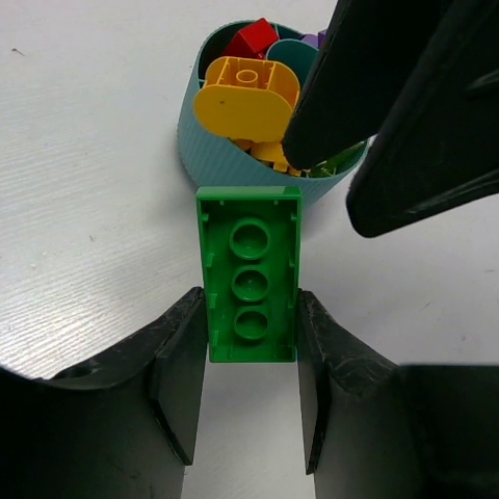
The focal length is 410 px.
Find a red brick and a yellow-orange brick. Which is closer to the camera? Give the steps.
Red brick: pixel (252, 40), depth ≈ 29.0 cm
Yellow-orange brick: pixel (244, 94), depth ≈ 24.1 cm
Compare the depths: 24.1 < 29.0
Answer: yellow-orange brick
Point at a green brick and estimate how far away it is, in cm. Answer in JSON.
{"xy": [251, 272], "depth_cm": 13.6}
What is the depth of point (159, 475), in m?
0.08
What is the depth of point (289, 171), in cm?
28.2
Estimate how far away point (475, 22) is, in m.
0.07
